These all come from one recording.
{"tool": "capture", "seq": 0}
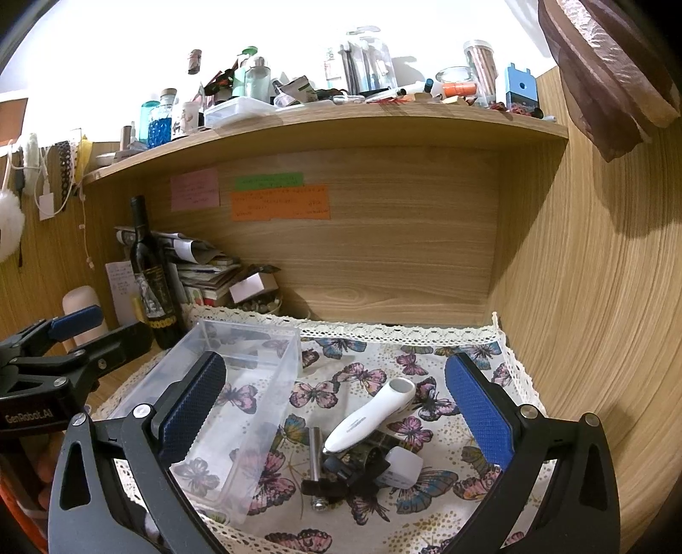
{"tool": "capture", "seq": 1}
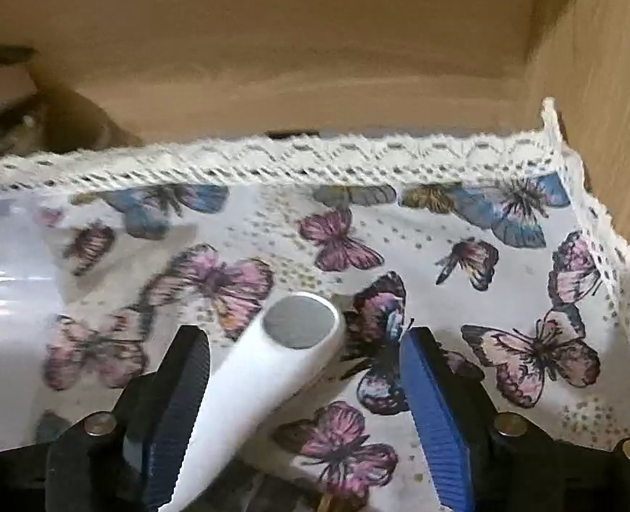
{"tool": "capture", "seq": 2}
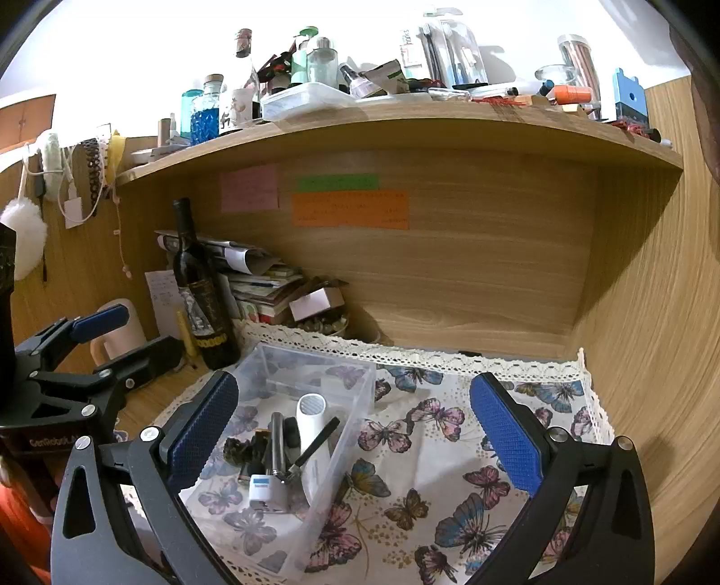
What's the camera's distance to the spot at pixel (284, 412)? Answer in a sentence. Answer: The estimated depth of the spot at pixel (284, 412) from the camera is 33.8 centimetres.
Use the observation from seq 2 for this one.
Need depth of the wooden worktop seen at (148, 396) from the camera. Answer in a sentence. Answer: The camera is separated from the wooden worktop seen at (148, 396) by 35.6 centimetres.
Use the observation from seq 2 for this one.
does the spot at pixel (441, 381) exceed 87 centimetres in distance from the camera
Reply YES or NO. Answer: NO
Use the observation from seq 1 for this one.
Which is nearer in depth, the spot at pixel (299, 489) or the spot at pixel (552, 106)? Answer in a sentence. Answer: Out of the spot at pixel (299, 489) and the spot at pixel (552, 106), closest to the camera is the spot at pixel (299, 489).
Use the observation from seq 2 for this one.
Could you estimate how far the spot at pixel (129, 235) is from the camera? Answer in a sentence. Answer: The spot at pixel (129, 235) has a depth from the camera of 37.9 centimetres.
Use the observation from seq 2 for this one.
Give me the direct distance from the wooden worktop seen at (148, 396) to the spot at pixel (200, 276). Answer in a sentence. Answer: The 3D distance between the wooden worktop seen at (148, 396) and the spot at pixel (200, 276) comes to 23.2 centimetres.
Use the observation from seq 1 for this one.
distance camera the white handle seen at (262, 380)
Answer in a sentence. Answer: The distance between the camera and the white handle seen at (262, 380) comes out to 17.4 centimetres.
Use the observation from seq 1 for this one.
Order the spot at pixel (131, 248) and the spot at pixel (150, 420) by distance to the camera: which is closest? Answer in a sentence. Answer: In the comparison between the spot at pixel (131, 248) and the spot at pixel (150, 420), the closer to the camera is the spot at pixel (150, 420).
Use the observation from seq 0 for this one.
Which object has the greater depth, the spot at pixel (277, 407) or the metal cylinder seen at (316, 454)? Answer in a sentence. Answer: From the camera's viewpoint, the farther of the spot at pixel (277, 407) and the metal cylinder seen at (316, 454) is the spot at pixel (277, 407).
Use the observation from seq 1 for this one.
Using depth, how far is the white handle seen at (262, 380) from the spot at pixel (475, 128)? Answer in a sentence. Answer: Measured point to point, the white handle seen at (262, 380) and the spot at pixel (475, 128) are 29.9 centimetres apart.
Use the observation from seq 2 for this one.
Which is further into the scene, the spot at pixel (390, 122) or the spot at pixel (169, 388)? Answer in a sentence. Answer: From the camera's viewpoint, the farther of the spot at pixel (390, 122) and the spot at pixel (169, 388) is the spot at pixel (169, 388).
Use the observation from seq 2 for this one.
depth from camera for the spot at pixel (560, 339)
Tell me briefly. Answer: The spot at pixel (560, 339) sits 39.4 centimetres from the camera.
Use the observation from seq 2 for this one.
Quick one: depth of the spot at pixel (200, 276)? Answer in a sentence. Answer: The distance from the camera to the spot at pixel (200, 276) is 37.5 centimetres.
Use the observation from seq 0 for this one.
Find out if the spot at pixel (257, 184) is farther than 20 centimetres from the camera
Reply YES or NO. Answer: YES
